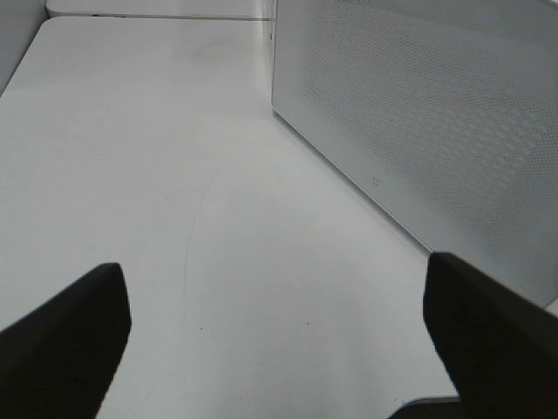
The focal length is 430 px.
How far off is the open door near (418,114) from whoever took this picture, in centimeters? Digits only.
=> 35.0
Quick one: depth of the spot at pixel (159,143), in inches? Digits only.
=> 19.7
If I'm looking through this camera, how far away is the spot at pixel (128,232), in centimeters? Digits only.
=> 41.8
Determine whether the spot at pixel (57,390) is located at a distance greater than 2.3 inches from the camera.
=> yes
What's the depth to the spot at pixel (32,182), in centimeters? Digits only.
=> 45.6
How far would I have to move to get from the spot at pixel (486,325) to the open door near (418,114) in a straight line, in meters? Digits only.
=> 0.282
